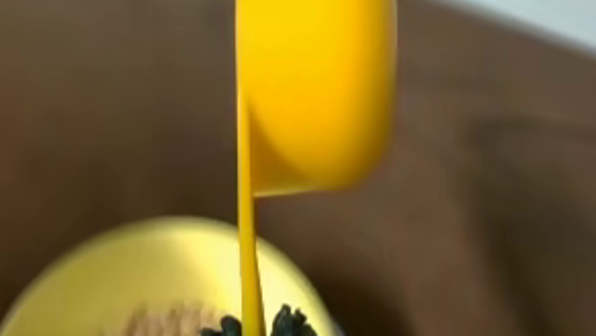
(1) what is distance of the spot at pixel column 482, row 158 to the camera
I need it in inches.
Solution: The spot at pixel column 482, row 158 sits about 15.2 inches away.
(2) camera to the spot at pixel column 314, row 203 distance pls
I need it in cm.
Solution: Approximately 36.8 centimetres.
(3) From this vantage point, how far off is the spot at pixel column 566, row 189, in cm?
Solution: The camera is 37.2 centimetres from the spot at pixel column 566, row 189.
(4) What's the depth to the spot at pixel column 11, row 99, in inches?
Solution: 16.7 inches or so.
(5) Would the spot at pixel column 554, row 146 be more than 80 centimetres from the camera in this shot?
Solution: Nope
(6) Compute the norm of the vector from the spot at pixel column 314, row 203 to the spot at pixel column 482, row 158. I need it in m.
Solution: approx 0.100 metres
